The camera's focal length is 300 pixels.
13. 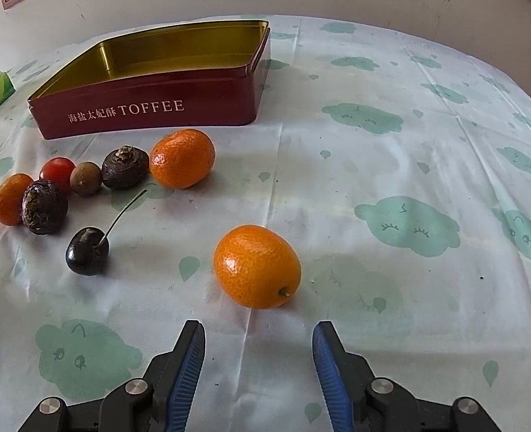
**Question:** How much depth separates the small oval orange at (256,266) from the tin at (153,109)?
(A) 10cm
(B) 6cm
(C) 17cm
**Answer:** A

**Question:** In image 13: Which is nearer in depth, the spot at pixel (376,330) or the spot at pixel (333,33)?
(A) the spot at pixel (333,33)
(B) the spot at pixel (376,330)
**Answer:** B

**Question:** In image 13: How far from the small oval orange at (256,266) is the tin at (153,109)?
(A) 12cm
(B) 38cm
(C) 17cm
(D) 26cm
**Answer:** C

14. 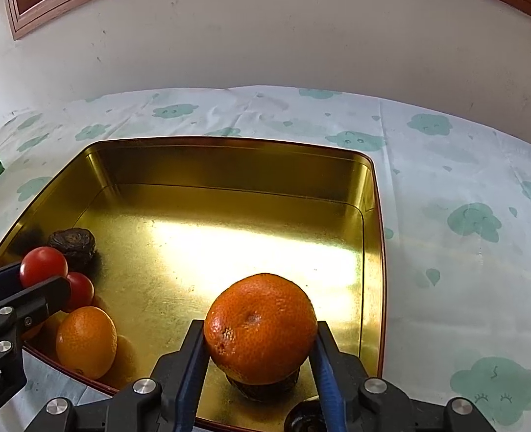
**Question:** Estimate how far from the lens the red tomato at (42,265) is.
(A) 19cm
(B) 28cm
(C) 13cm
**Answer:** C

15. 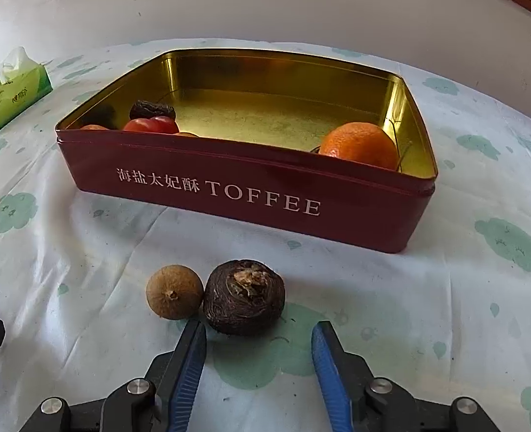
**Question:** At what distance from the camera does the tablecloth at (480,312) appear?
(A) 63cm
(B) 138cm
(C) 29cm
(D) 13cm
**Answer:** D

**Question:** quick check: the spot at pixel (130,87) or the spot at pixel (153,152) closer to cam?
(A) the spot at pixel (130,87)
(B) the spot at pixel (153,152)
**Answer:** B

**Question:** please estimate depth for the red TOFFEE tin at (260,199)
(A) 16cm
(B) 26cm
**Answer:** A

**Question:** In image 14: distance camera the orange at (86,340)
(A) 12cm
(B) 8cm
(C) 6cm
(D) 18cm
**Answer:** A

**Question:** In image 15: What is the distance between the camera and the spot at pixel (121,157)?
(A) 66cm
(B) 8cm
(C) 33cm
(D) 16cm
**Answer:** D

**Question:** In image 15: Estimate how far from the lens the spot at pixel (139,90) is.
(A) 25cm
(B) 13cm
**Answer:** A

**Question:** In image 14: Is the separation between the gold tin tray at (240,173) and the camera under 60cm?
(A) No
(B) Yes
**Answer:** B

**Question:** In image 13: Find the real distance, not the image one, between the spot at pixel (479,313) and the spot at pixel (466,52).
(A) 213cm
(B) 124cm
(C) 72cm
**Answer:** C

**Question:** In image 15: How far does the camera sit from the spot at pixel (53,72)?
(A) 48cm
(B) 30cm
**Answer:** A

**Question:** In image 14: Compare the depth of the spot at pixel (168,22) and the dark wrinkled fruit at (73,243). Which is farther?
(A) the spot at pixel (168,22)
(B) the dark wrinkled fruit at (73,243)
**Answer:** A

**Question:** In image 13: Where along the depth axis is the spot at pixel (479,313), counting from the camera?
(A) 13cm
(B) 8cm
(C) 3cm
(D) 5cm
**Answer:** A

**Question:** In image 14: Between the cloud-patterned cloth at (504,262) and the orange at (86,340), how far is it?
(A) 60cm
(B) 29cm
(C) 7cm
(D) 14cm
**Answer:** B

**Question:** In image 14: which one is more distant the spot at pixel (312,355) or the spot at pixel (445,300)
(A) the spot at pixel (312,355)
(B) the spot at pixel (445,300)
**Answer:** B

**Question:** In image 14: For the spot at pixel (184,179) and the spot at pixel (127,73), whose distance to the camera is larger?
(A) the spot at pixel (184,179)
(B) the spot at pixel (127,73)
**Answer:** B

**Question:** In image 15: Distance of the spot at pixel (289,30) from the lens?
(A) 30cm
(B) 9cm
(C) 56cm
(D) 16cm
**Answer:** C

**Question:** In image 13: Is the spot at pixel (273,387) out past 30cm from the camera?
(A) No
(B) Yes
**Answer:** A

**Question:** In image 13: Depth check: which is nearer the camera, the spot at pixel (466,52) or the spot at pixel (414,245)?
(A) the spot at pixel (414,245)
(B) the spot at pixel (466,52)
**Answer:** A

